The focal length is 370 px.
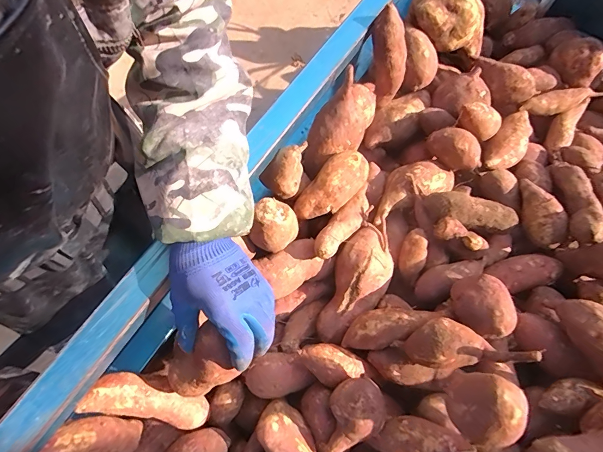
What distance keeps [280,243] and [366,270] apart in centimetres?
12.6

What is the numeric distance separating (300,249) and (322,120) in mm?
207

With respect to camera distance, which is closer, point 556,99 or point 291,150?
point 291,150

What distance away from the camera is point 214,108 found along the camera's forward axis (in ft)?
1.19

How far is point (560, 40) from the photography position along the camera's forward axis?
0.71m

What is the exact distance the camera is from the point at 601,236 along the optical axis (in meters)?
0.51

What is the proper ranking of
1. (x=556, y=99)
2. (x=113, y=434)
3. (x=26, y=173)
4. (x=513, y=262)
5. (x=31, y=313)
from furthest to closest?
1. (x=556, y=99)
2. (x=513, y=262)
3. (x=113, y=434)
4. (x=31, y=313)
5. (x=26, y=173)

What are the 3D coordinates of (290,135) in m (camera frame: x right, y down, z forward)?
(-0.022, -0.166, 0.678)

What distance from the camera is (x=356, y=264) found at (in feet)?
1.70

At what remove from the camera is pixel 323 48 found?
537 mm

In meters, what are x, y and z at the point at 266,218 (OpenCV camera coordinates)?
(-0.044, -0.010, 0.448)

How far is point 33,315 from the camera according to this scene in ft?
1.21

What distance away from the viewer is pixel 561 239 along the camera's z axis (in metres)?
0.57

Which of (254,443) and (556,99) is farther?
(556,99)

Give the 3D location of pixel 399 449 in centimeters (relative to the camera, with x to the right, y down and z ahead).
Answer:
(11.0, 25.4, 43.2)

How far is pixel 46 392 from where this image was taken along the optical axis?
1.078 ft

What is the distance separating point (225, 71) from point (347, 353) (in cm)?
36.8

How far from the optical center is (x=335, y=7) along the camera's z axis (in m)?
2.15

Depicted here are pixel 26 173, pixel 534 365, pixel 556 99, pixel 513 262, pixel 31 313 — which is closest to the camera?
pixel 26 173

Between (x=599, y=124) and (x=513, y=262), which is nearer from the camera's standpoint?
(x=513, y=262)

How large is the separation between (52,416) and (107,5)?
34.6 cm

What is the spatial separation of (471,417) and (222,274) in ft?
0.84

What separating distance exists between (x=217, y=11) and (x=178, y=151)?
137mm
